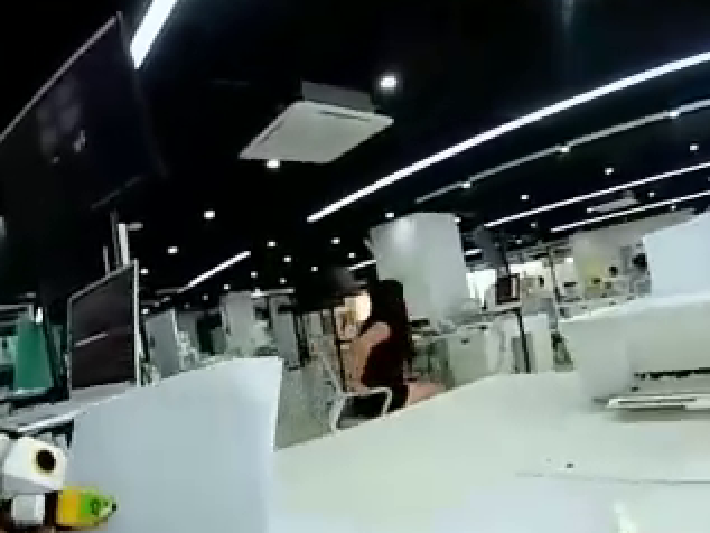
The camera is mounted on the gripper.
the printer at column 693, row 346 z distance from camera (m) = 0.6
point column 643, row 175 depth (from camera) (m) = 5.3
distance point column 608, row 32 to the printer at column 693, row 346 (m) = 3.5
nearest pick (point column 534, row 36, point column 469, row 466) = point column 469, row 466
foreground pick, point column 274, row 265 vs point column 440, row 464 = point column 440, row 464
